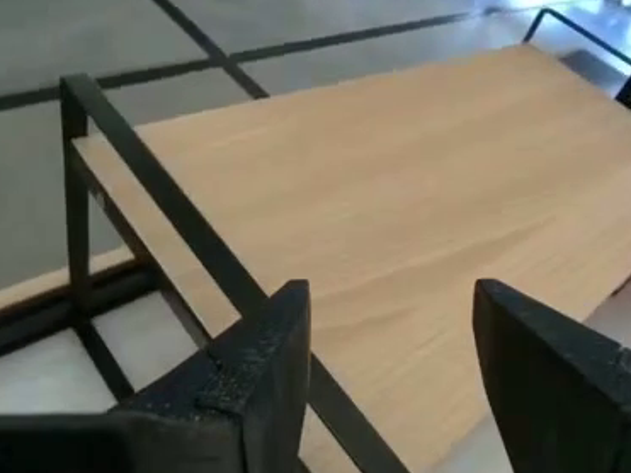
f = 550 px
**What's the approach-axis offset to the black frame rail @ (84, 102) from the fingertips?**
113 mm

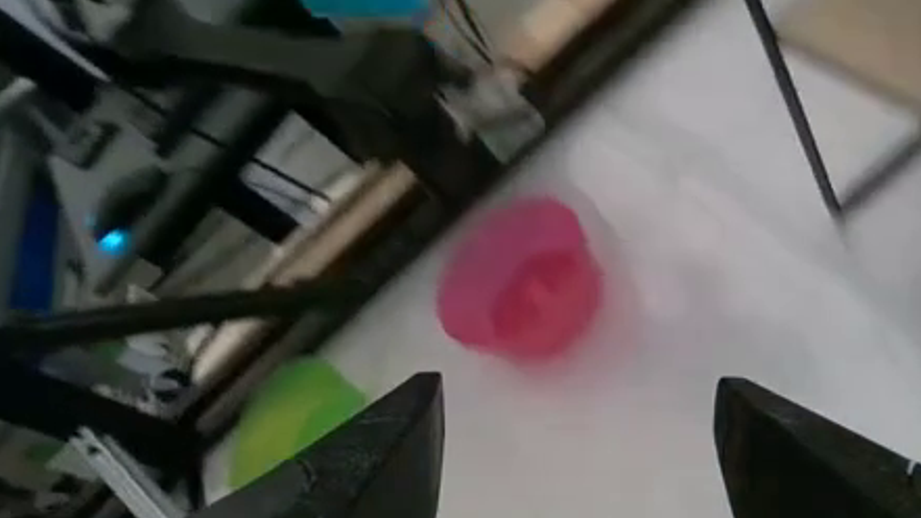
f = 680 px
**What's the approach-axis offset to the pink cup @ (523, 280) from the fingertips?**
384 mm

